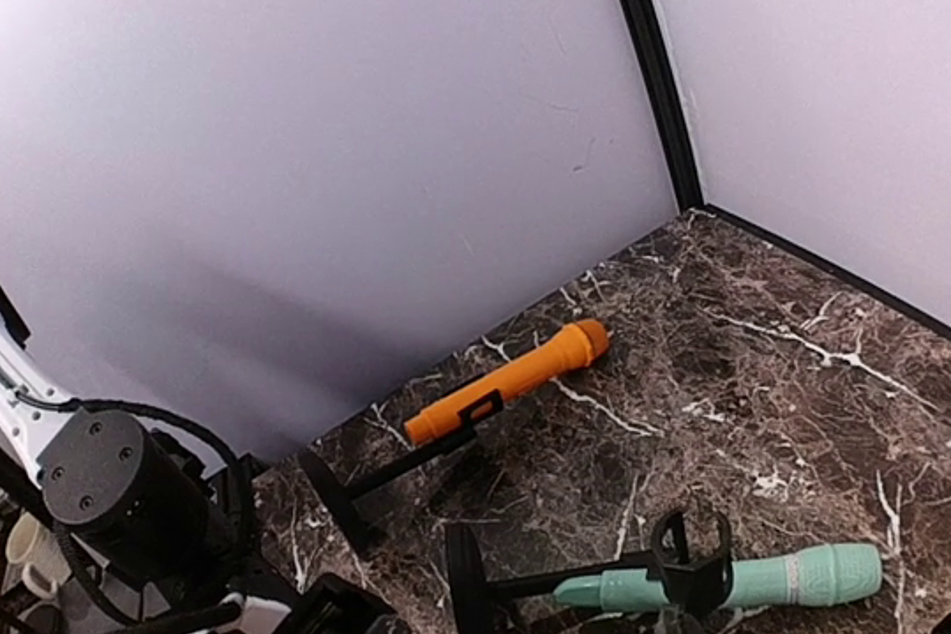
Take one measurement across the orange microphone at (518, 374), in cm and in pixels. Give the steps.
Actual size ≈ 23.3 cm
Opposite edges: (406, 431), (606, 330)
Size in pixels = sqrt((606 - 406)^2 + (431 - 330)^2) = 224 px
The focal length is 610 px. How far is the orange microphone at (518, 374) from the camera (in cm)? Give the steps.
Depth = focal length * actual size / size in pixels = 610 * 23.3 / 224 = 63.5 cm
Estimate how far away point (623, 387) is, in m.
0.613
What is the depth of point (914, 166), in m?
0.471
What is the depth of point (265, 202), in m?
0.616
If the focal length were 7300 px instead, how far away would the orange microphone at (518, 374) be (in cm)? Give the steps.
Depth = focal length * actual size / size in pixels = 7300 * 23.3 / 224 = 759.3 cm
